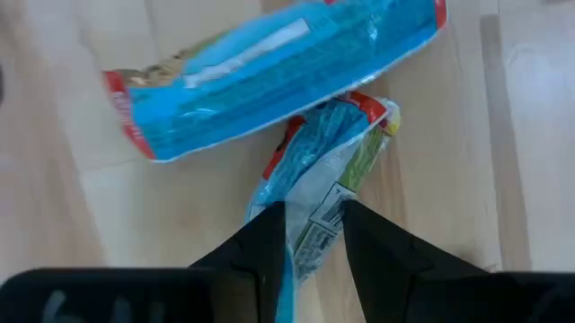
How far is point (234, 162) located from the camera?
0.404 feet

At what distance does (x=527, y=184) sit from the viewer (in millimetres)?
136

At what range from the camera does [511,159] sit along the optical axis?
13.3 cm

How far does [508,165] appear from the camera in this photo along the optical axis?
13.3 cm

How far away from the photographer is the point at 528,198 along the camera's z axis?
0.448 ft

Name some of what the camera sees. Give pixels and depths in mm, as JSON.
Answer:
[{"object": "bright blue bar", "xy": [269, 66], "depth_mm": 91}, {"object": "crumpled bar", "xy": [328, 175], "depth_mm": 102}]

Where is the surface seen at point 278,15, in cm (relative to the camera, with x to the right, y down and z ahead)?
(-0.3, -4.8, 9.4)

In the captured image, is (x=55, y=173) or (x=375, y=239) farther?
(x=55, y=173)

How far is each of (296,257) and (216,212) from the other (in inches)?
1.63

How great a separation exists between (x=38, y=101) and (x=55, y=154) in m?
0.021

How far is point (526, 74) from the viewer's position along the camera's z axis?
128mm

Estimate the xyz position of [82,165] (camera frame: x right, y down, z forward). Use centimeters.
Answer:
(-8.5, 0.0, 11.8)

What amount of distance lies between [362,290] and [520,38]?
128 millimetres

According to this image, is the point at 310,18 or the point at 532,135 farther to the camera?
the point at 532,135

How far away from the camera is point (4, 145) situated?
11.5 centimetres

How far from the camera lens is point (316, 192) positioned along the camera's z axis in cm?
10.2

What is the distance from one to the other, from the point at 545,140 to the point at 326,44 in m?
0.118

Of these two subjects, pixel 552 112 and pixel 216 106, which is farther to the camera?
pixel 552 112
